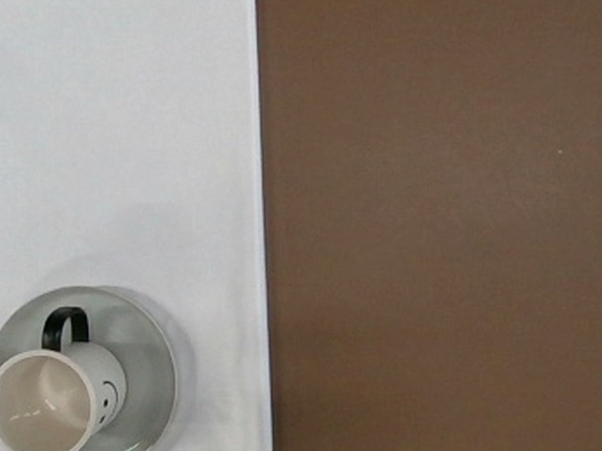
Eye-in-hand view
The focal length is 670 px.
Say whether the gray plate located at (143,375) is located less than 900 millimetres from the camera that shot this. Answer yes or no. Yes
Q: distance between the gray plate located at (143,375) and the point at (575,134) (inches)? Straight line: 18.5 inches.
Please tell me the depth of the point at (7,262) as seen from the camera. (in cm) I'd say 68.2 centimetres.
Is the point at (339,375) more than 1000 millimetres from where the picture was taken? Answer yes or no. No
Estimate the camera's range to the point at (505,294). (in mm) Depth: 620 millimetres.
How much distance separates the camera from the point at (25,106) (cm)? The point at (25,106) sits about 68.1 centimetres away.
